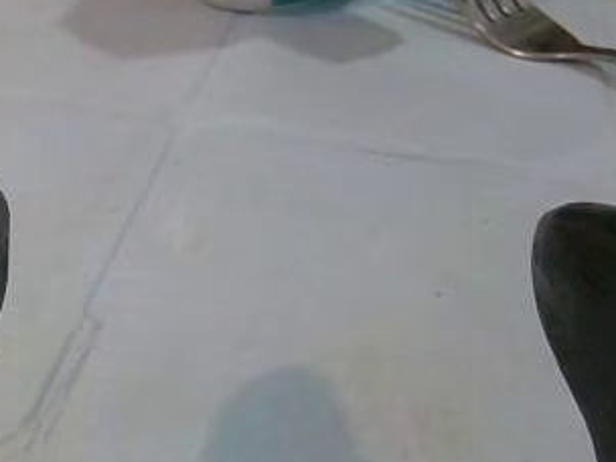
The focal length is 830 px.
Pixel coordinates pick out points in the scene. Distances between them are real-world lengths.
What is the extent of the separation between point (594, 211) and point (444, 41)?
0.497 feet

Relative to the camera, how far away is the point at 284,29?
0.252 m

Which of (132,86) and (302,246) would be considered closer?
(302,246)

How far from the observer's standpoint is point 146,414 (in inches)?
5.62

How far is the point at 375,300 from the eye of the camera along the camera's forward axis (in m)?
0.162

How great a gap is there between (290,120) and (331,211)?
1.55 inches

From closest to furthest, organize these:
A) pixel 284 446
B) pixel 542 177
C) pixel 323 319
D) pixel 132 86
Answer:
pixel 284 446 < pixel 323 319 < pixel 542 177 < pixel 132 86

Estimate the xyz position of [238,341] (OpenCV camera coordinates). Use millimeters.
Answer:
(-13, 21, 156)

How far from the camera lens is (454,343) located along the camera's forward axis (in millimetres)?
153

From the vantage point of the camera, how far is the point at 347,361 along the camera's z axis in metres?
0.151

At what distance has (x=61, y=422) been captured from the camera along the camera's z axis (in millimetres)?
142

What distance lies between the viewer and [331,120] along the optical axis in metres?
0.212

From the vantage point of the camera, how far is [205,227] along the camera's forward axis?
18.1cm

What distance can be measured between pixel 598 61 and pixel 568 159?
0.157 ft

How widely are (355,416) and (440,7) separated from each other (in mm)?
158

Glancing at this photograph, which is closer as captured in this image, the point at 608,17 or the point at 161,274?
the point at 161,274

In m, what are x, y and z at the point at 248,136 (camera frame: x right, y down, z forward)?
(-0.016, -0.024, 0.208)

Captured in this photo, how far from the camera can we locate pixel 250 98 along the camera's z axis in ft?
0.733

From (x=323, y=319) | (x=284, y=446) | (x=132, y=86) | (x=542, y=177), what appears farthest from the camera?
(x=132, y=86)

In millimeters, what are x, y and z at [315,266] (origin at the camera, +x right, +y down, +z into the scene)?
(1, 7, 171)

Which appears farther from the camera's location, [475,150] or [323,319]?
[475,150]

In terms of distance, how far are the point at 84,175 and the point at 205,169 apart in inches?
1.21

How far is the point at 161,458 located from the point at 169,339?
0.086ft
